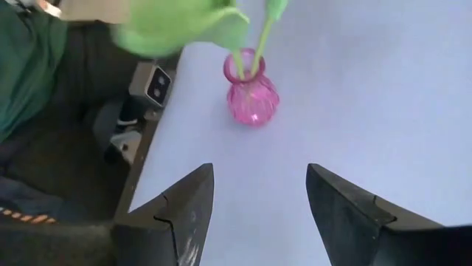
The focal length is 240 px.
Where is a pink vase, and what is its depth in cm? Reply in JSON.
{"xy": [253, 96], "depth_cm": 24.3}
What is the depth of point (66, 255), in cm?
3.7
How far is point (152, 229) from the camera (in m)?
0.052
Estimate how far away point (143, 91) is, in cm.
29.4
